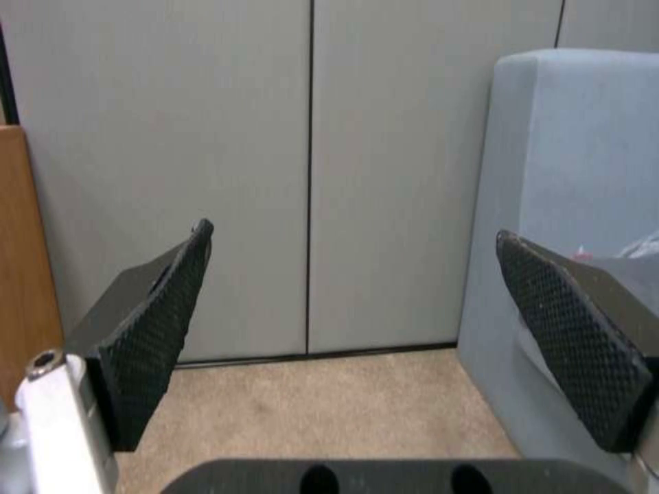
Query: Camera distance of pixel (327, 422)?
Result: roughly 0.668m
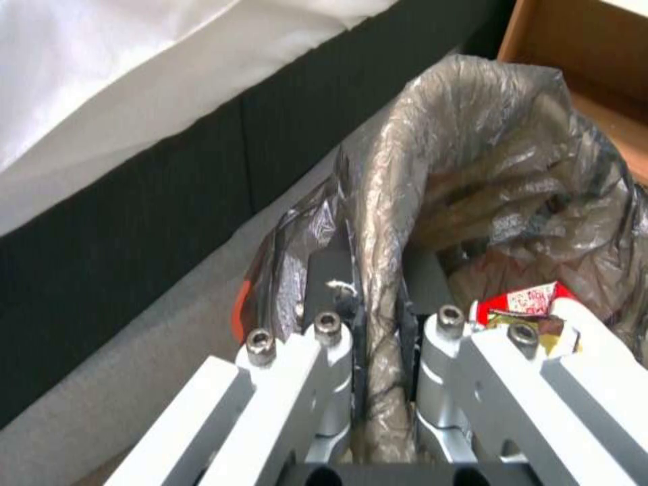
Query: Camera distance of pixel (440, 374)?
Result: roughly 0.093m
